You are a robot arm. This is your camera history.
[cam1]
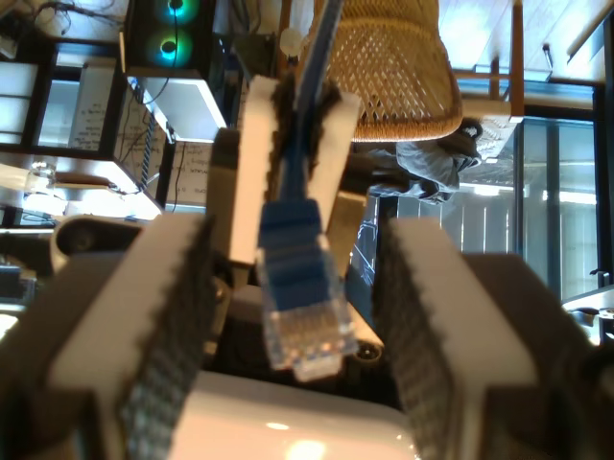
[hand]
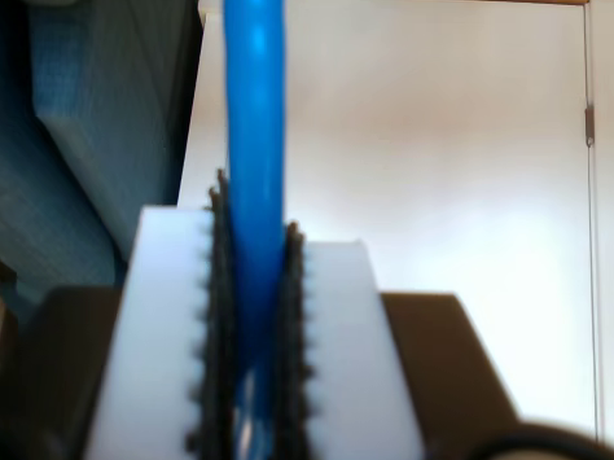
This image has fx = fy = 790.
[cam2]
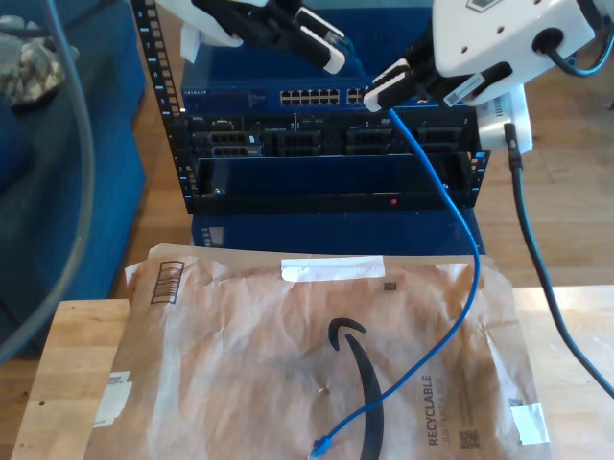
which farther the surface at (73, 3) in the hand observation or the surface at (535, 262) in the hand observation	The surface at (535, 262) in the hand observation
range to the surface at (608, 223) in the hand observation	1.8 m
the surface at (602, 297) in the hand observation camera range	1.7 m
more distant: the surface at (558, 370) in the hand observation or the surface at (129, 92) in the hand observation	The surface at (558, 370) in the hand observation
